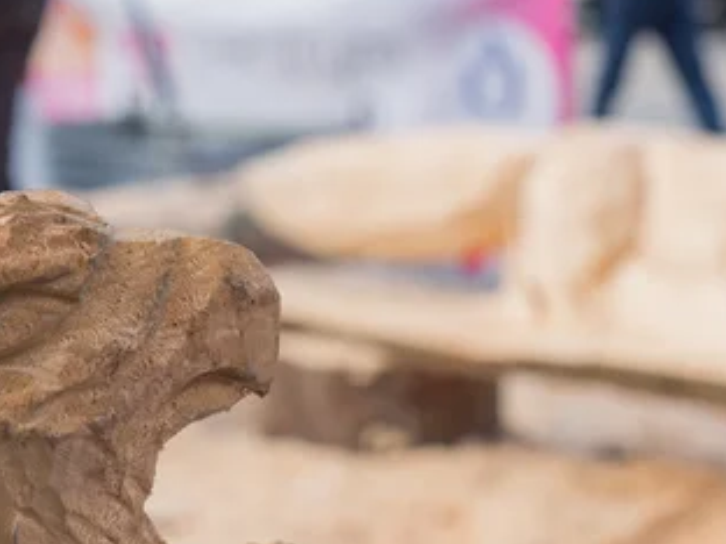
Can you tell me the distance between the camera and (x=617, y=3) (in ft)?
21.8

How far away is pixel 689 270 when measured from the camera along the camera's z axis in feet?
12.4

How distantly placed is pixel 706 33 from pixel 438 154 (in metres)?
7.89

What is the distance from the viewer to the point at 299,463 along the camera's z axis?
14.0 ft

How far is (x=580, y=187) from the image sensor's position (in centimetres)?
390

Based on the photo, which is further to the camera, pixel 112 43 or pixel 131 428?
pixel 112 43

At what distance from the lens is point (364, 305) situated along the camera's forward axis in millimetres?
4149

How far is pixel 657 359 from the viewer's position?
3.55m

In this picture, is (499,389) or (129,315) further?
(499,389)

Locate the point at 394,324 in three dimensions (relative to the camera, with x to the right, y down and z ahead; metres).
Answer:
(0.07, 0.11, 3.99)

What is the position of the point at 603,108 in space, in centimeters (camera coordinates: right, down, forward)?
(91, -62, 685)

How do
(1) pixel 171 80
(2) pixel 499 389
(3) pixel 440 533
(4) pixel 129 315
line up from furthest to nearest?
(1) pixel 171 80
(2) pixel 499 389
(3) pixel 440 533
(4) pixel 129 315

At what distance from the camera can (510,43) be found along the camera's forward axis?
606 cm

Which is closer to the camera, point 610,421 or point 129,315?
point 129,315

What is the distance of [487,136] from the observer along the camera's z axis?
419 centimetres

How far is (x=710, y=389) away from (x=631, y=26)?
11.0 feet

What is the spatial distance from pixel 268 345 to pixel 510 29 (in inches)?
187

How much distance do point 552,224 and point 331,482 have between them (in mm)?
774

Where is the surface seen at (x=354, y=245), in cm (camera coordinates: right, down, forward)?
(-2, -6, 441)

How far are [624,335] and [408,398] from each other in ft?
2.25

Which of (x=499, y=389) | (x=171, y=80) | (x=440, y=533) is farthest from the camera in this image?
(x=171, y=80)

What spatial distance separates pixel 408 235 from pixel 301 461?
583 mm

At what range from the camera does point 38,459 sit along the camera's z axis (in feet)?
4.29
